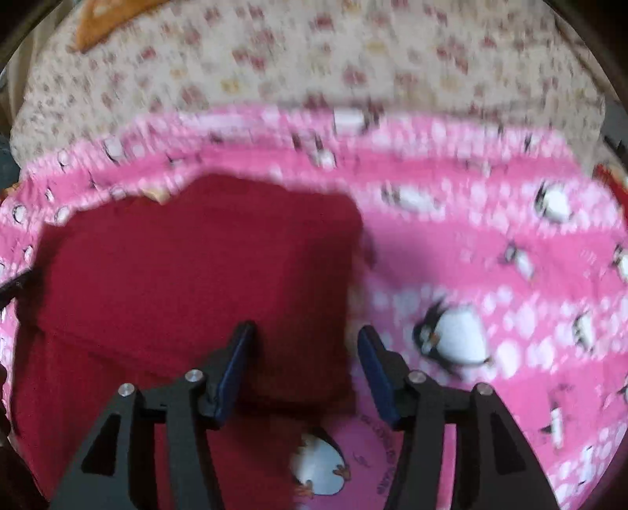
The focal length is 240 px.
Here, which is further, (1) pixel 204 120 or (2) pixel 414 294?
(1) pixel 204 120

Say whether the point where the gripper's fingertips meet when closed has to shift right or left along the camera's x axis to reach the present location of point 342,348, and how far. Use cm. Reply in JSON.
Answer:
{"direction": "right", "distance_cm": 1.9}

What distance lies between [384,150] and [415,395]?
0.743 ft

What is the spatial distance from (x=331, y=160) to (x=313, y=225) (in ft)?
0.389

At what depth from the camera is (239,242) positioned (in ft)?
0.475

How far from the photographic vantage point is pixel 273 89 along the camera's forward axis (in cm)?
20.5

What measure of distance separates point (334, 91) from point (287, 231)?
0.581 ft

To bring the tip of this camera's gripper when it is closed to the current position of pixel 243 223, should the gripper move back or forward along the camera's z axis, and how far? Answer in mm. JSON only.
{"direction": "forward", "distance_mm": 24}

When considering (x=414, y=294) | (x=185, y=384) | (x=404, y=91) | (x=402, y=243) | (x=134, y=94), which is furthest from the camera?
(x=134, y=94)

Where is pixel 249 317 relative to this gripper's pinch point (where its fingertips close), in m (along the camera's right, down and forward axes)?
(-0.029, -0.011, -0.009)

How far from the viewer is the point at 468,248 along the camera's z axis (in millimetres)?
153

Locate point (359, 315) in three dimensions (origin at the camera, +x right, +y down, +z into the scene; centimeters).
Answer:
(3.3, 2.7, 13.5)

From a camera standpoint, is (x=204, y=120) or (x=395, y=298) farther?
(x=204, y=120)

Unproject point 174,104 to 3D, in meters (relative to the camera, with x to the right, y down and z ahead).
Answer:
(-0.162, -0.205, 0.218)

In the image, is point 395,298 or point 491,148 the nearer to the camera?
point 395,298

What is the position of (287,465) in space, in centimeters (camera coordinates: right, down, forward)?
(-0.8, 9.8, 9.0)

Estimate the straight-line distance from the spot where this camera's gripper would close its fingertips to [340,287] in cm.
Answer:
3.3

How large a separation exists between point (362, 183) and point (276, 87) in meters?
0.142

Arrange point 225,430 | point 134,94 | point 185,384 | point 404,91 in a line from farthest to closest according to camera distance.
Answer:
point 134,94, point 404,91, point 225,430, point 185,384

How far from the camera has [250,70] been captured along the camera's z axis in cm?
20.2

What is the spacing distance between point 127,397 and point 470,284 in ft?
0.629

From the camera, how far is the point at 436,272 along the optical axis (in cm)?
14.4

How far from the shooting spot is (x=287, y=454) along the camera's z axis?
0.093 m

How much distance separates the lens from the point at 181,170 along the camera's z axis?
0.244 metres

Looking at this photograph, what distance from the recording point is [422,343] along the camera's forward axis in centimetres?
11.9

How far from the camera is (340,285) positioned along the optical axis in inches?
5.37

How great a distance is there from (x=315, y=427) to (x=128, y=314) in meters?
0.129
